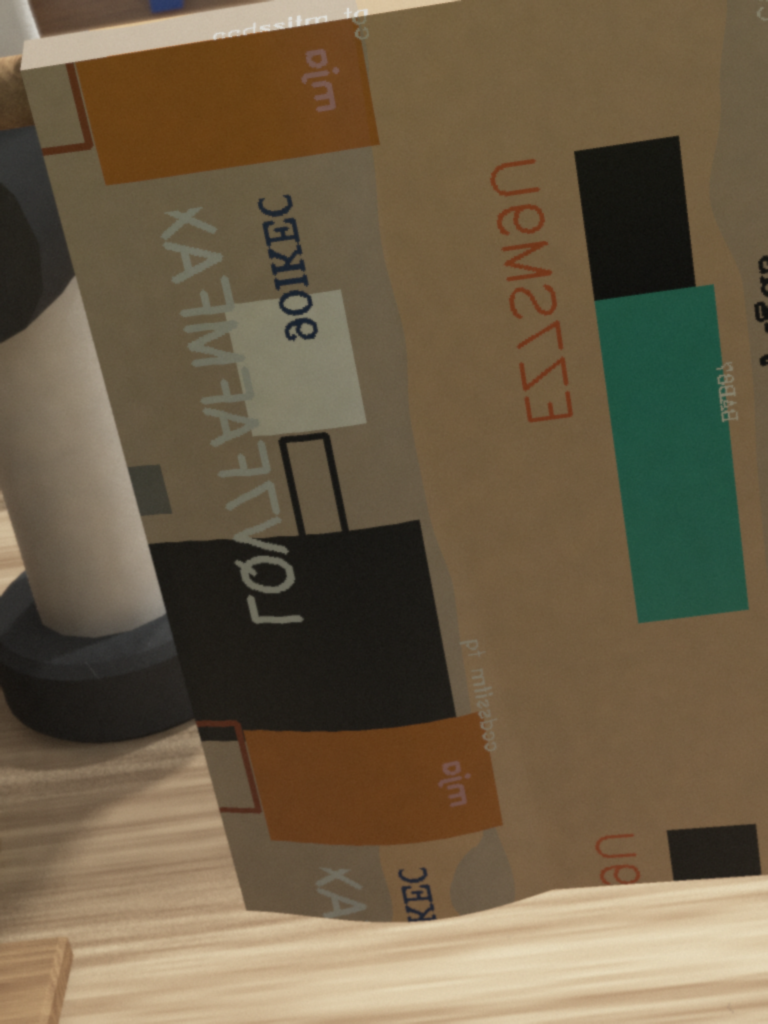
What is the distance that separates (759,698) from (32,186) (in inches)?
11.77

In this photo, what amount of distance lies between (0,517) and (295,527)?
47.6 centimetres

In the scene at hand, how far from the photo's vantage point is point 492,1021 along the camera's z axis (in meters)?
0.628

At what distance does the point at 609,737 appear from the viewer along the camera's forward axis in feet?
1.675

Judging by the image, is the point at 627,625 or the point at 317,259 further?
the point at 627,625

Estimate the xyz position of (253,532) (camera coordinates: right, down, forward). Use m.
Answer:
(-0.029, 0.005, 0.488)

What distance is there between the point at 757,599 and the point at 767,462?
0.035 m

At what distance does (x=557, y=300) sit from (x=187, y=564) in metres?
0.107

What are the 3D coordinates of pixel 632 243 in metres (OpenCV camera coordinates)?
(0.052, -0.056, 0.450)

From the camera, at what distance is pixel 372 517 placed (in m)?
0.482

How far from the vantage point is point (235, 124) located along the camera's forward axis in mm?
441

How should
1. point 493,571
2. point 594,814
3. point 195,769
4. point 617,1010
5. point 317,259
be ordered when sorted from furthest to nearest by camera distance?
point 195,769 → point 617,1010 → point 594,814 → point 493,571 → point 317,259

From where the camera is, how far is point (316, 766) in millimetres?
518

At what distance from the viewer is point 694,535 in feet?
1.581

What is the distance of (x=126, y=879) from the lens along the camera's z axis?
71.2 cm

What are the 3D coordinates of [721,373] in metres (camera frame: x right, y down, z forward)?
(0.072, -0.030, 0.463)

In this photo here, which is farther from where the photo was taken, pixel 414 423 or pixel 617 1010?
pixel 617 1010

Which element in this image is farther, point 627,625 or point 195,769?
point 195,769

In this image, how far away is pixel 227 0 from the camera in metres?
2.682

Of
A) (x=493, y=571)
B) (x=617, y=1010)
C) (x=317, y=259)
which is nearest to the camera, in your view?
(x=317, y=259)

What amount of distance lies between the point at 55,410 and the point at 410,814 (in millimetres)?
263

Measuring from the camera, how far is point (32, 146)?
68.3 cm

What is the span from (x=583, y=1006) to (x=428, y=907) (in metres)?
0.114
